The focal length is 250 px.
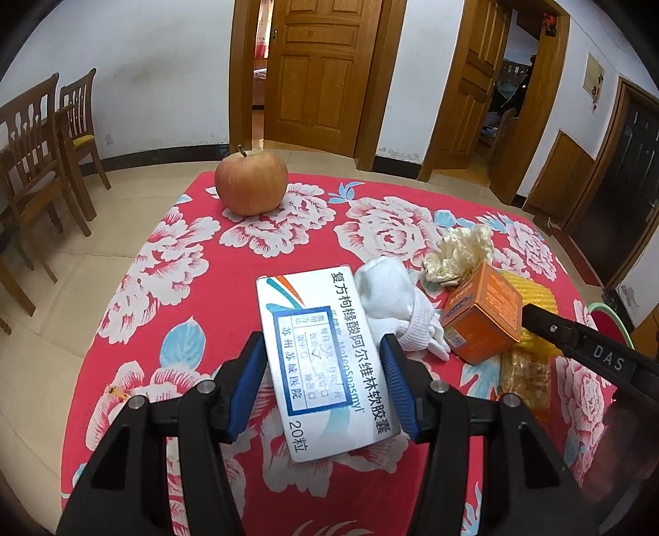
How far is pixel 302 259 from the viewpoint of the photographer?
206 mm

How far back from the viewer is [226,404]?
0.229 ft

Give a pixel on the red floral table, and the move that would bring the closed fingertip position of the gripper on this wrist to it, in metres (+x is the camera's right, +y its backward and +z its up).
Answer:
[165,289], offset (-0.124, -0.036, 0.022)

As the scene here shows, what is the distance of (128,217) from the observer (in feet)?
3.463

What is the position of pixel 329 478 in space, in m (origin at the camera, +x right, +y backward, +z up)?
(0.001, -0.099, -0.106)

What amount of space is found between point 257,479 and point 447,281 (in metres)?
0.191

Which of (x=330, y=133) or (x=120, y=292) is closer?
(x=120, y=292)

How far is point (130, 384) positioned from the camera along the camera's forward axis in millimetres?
112

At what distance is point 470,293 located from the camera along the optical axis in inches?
5.69

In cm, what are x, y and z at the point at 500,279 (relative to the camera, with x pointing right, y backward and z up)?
(12.0, -14.5, -0.5)

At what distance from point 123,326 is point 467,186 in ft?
7.453

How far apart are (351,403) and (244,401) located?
0.044 metres

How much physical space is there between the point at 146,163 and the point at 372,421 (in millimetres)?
2172

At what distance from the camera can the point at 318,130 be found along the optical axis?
1698mm

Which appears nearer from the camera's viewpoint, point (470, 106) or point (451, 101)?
point (451, 101)

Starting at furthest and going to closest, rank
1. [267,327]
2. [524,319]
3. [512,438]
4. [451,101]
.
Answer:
[451,101] > [524,319] > [267,327] > [512,438]

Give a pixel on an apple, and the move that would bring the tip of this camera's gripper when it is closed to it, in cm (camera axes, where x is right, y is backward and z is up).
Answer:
[251, 184], offset (-6.5, -7.3, 11.2)

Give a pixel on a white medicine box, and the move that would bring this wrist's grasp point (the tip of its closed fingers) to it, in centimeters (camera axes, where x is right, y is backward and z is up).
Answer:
(325, 363), offset (0.0, 2.6, -0.4)

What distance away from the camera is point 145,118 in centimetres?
119.8

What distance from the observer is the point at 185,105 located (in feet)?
3.948
